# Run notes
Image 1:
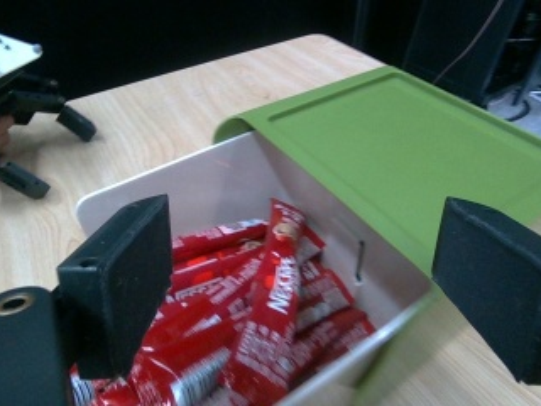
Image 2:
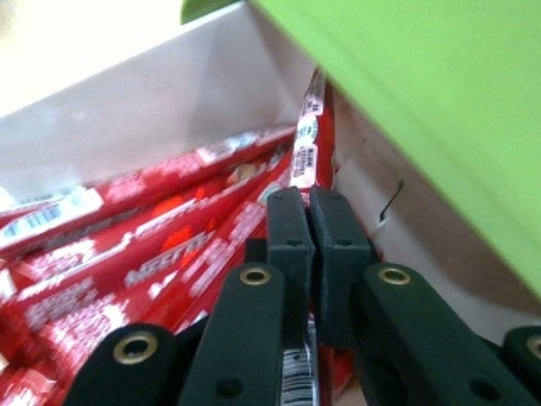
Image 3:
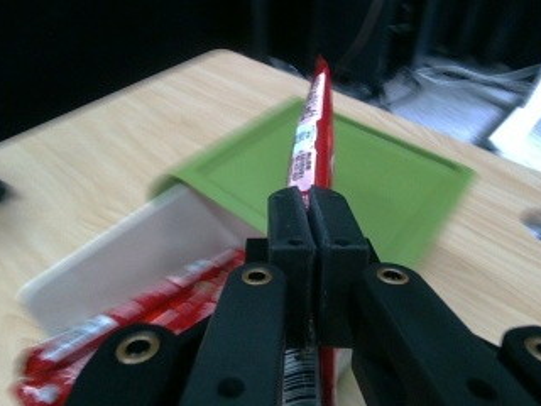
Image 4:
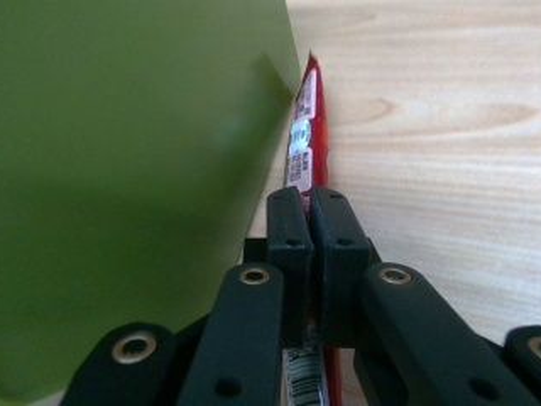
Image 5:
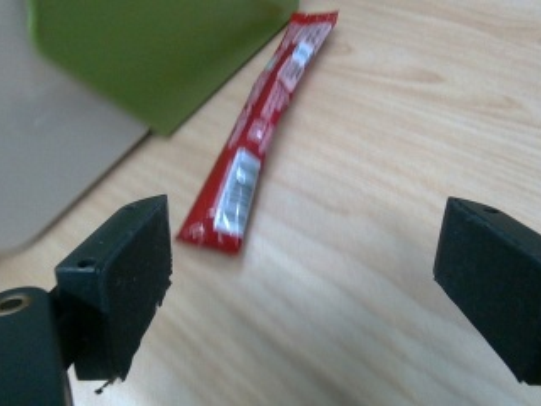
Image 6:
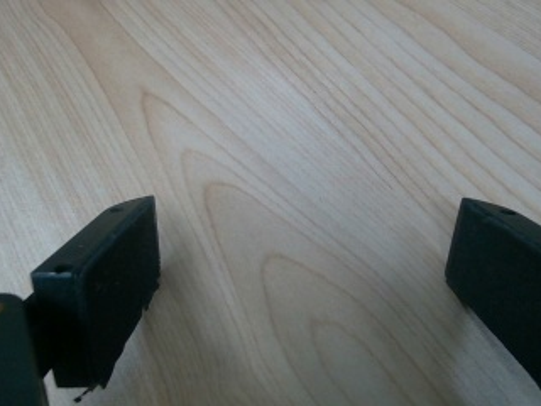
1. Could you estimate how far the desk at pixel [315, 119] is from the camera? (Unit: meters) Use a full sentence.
The image puts the desk at pixel [315, 119] at a depth of 0.128 metres.
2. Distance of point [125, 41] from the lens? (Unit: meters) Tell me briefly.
The camera sees point [125, 41] at a depth of 0.145 metres.
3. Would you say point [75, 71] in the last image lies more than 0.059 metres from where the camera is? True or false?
true
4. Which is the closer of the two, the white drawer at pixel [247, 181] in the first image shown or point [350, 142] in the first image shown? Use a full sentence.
Checking the white drawer at pixel [247, 181] in the first image shown against point [350, 142] in the first image shown, the one with less depth is point [350, 142] in the first image shown.
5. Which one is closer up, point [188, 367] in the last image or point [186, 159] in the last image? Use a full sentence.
Measured from the camera, the closer of point [188, 367] in the last image and point [186, 159] in the last image is point [188, 367] in the last image.
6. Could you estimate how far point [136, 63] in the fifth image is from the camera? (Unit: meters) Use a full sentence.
Along the camera's viewing axis, point [136, 63] in the fifth image is 0.137 metres out.
